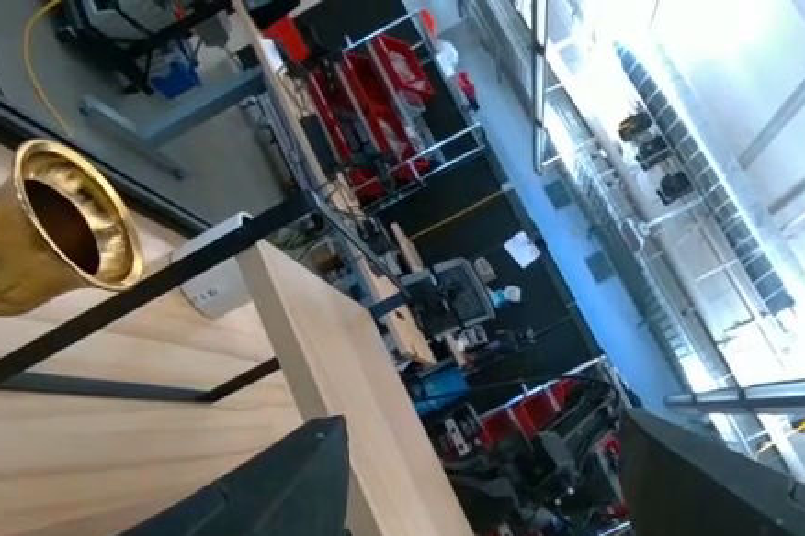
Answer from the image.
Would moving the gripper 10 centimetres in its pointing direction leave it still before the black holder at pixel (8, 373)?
Yes.
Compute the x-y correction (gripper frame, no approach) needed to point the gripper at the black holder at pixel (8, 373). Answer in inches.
8.5 inches left, then 2.3 inches down.
